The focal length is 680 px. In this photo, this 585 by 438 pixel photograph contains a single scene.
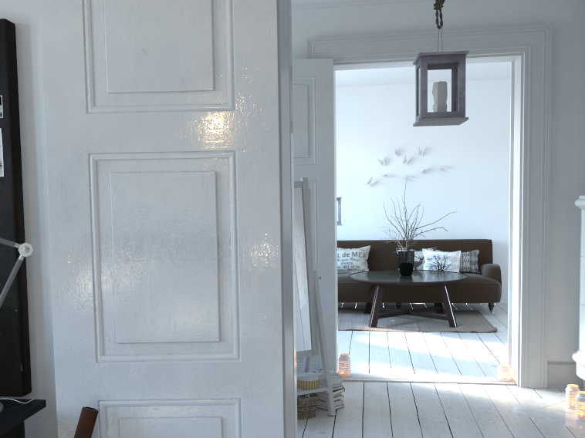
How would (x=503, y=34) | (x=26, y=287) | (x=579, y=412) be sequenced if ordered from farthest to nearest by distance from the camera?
1. (x=503, y=34)
2. (x=579, y=412)
3. (x=26, y=287)

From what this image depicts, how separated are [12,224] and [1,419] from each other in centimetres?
60

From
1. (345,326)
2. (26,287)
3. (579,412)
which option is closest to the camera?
(26,287)

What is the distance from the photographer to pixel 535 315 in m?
4.86

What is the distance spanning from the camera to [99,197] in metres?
1.94

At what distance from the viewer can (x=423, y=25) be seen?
4948 mm

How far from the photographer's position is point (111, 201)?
194 cm

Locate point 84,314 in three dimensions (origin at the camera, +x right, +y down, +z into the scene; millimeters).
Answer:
(-603, 276, 1941)

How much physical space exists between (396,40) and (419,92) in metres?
1.64

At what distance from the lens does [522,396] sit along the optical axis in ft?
15.2

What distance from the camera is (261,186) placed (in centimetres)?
195

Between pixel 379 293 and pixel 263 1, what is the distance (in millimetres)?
5623

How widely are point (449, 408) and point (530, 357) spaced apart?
85cm

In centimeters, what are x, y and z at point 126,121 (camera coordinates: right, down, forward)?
(-47, -28, 193)

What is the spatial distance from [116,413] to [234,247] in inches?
23.7

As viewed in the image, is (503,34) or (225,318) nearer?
(225,318)

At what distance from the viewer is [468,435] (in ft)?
12.7

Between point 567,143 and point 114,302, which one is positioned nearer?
point 114,302

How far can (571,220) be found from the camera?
487cm

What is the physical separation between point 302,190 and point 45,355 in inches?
98.2

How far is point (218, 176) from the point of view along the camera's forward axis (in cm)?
196

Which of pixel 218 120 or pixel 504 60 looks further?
pixel 504 60

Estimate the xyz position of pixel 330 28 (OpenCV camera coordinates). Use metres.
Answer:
(0.27, -1.36, 5.02)
